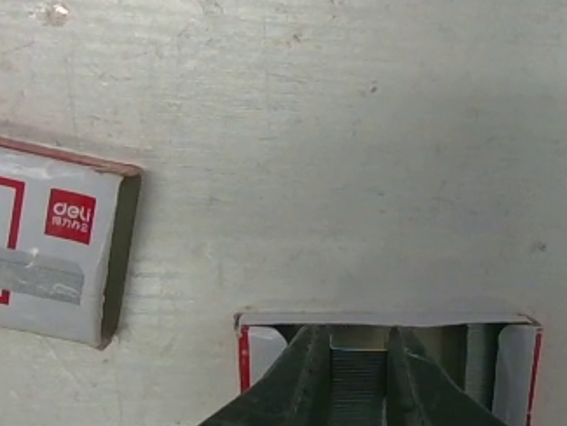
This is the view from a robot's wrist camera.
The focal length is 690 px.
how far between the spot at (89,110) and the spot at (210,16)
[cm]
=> It comes to 3.3cm.
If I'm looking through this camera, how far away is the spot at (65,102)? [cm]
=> Approximately 15.4cm.
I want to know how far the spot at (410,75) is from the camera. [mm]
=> It's roughly 146mm from the lens.
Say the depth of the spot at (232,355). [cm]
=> Approximately 16.0cm.
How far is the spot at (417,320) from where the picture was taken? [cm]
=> Its depth is about 15.5cm.
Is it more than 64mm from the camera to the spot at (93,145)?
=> yes
